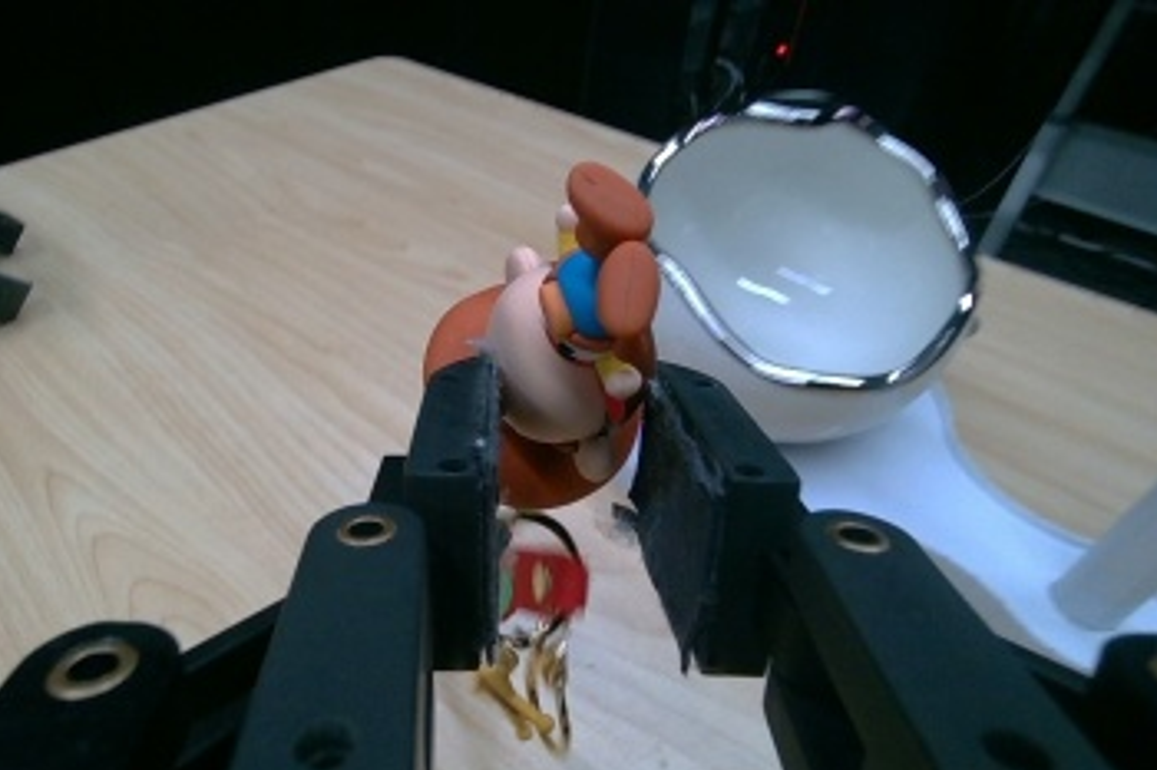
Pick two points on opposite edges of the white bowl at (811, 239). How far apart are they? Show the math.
Actual size ≈ 12.2 cm
Edges: (799, 103), (828, 439)
Size in the image = √((828 − 799)² + (439 − 103)²) = 337 px
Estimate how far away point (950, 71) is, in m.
1.60
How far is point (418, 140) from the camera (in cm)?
54.9
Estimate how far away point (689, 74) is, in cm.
160.2
